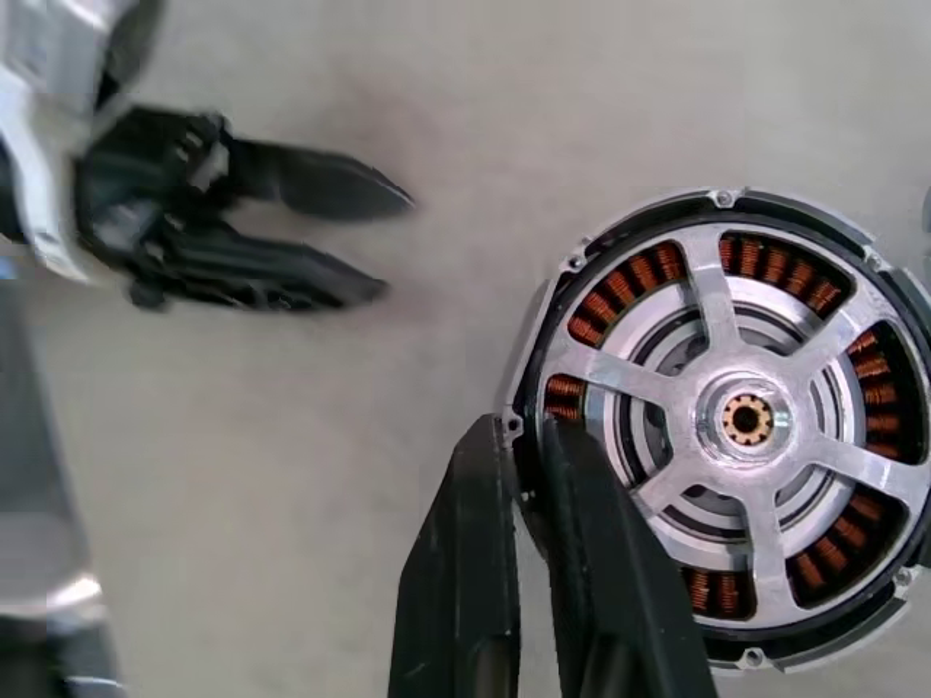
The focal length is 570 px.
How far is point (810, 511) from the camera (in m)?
0.096
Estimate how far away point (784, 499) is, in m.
0.096
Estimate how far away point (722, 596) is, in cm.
9.4
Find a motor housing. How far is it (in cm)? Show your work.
Pixel: (728, 422)
Edge pixels: (715, 189), (715, 668)
Apparent span = 668 - 189 = 479 px
Physical span ≈ 8.0 cm
Distance from the camera = focal length * physical span / apparent span = 570 * 8.0 / 479 = 9.5 cm
